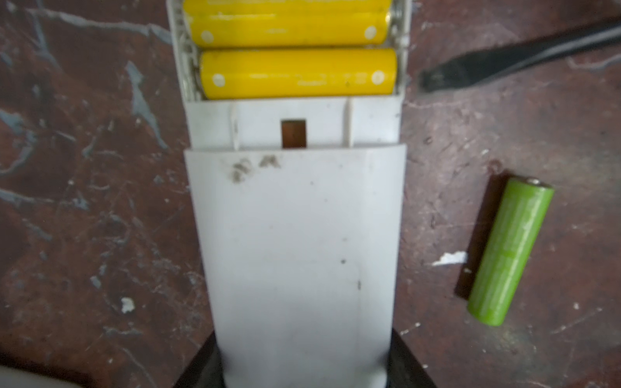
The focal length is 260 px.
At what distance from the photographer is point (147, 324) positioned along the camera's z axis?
0.096 metres

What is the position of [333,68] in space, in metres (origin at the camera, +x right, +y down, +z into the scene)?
(0.005, -0.027, 0.060)

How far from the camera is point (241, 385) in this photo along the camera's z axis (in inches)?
3.19

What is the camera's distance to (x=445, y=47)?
68mm

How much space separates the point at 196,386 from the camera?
2.64 inches

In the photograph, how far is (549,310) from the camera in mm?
92

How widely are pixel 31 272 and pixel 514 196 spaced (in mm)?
156

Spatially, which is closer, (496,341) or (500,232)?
(500,232)

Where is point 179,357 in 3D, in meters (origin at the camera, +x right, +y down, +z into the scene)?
(-0.050, 0.059, 0.100)

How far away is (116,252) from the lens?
0.286ft

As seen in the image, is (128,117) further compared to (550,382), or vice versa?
(550,382)

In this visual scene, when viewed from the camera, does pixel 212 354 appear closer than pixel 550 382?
Yes

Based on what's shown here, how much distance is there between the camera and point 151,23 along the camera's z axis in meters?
0.067

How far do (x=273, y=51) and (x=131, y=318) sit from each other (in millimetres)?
99

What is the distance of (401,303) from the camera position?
92mm

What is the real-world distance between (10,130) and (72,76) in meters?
0.026

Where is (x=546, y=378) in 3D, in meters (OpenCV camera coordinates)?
(0.091, 0.067, 0.102)

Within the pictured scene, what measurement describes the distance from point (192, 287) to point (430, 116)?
0.092 metres

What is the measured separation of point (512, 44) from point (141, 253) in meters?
0.123

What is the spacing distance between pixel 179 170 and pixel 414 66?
0.072 meters

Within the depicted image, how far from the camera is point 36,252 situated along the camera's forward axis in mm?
87
